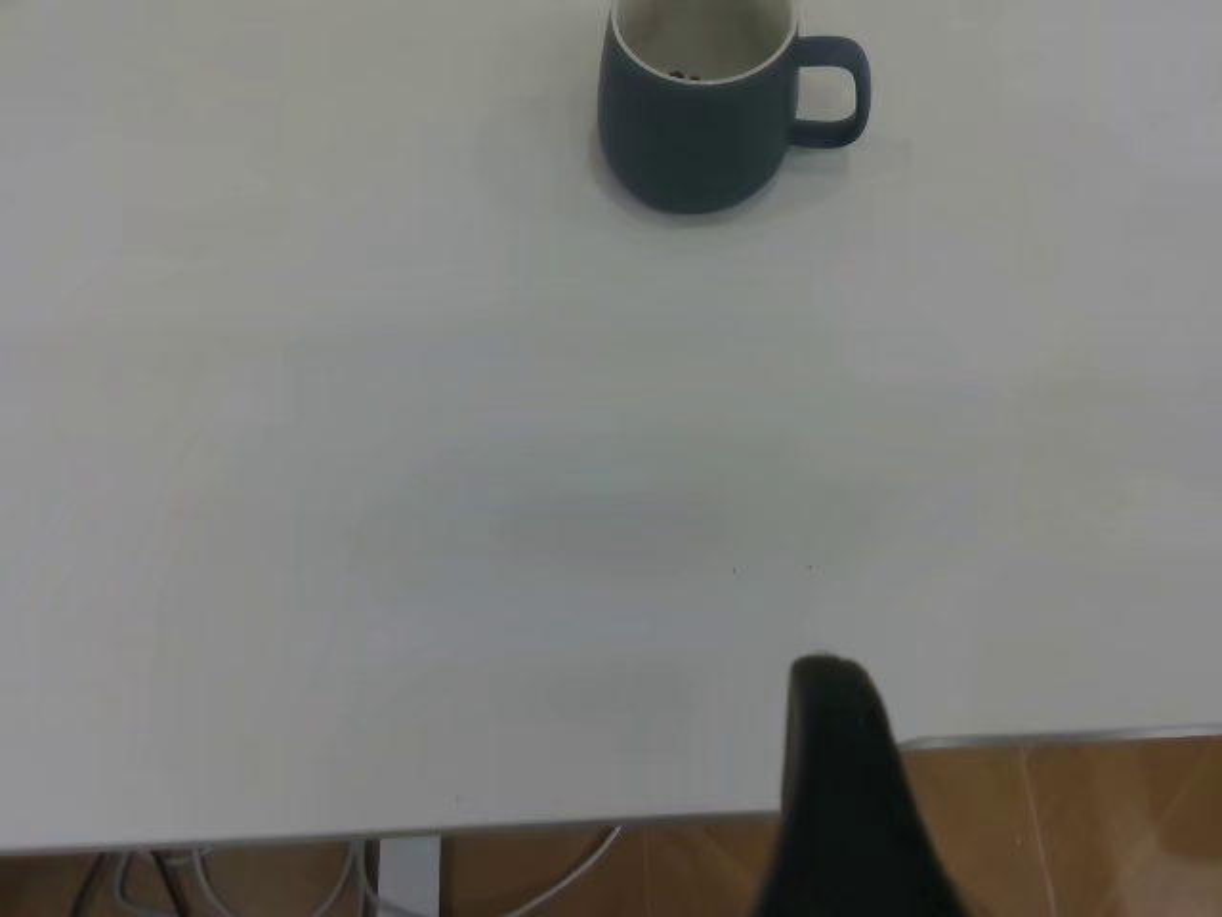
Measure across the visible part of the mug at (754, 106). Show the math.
Real size ≈ 12.8 cm
Edges: (598, 106), (869, 106)
Size in the image = 869 - 598 = 271 px
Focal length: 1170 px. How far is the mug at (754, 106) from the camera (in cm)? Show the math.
Distance = focal length × real size / size in the image = 1170 × 12.8 / 271 = 55.3 cm
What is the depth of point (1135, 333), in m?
0.538
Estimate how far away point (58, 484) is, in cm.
50.4
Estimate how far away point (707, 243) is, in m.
0.559
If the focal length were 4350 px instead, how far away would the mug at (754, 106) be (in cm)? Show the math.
Distance = focal length × real size / size in the image = 4350 × 12.8 / 271 = 205.5 cm
